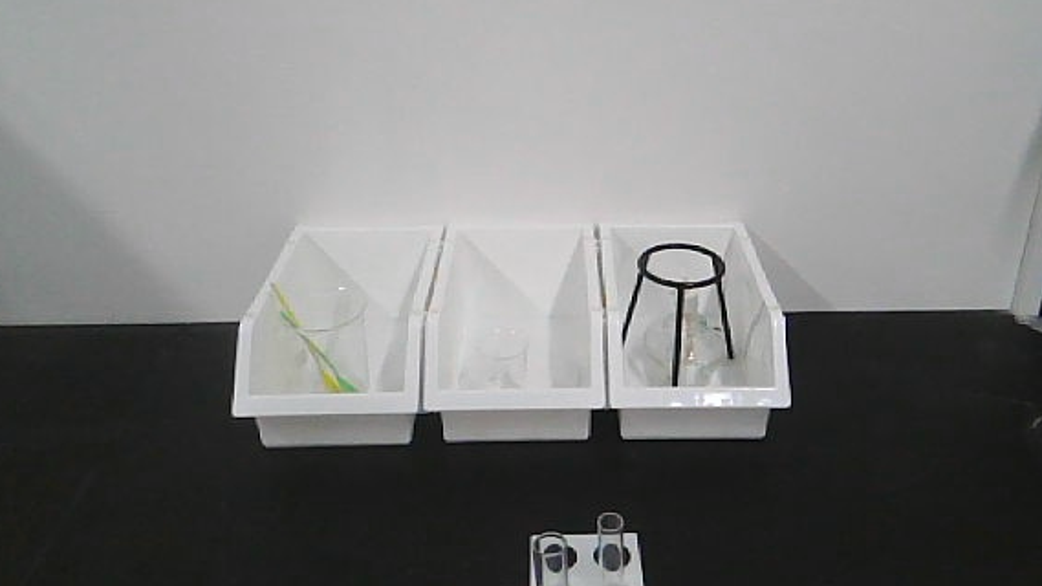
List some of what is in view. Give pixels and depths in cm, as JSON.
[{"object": "yellow green stirring rod", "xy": [334, 378], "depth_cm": 86.0}, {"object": "large clear glass beaker", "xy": [330, 325], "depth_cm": 95.7}, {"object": "small clear glass beaker", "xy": [506, 348], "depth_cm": 92.0}]
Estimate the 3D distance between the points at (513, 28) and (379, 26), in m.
0.13
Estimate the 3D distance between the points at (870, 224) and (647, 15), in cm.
33.4
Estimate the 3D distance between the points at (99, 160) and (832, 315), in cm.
78.9
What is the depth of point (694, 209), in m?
0.95
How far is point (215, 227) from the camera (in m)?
0.95
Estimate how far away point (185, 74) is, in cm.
88.1
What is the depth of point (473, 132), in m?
0.91
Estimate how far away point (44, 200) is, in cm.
92.1
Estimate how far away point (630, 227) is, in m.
0.95
